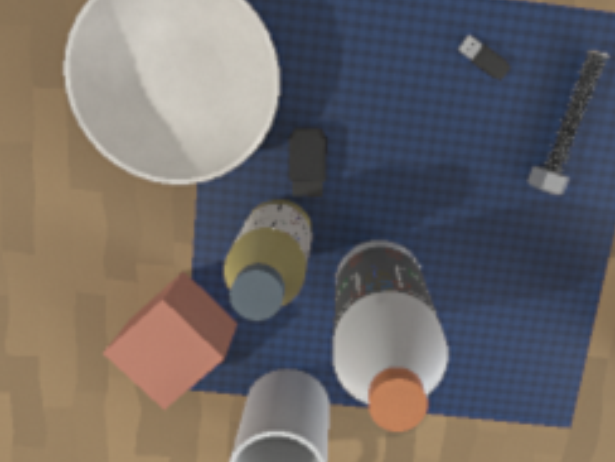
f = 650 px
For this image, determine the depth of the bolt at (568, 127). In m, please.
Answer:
It's roughly 0.45 metres from the lens.
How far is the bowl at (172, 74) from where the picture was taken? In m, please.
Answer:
It's 0.47 metres away.
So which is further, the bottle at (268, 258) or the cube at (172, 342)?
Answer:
The cube, by depth.
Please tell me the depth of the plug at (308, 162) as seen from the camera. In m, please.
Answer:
It's 0.47 metres away.
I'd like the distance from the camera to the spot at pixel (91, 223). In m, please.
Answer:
About 0.51 metres from the camera.
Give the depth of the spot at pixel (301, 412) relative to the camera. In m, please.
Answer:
0.48 metres, roughly.
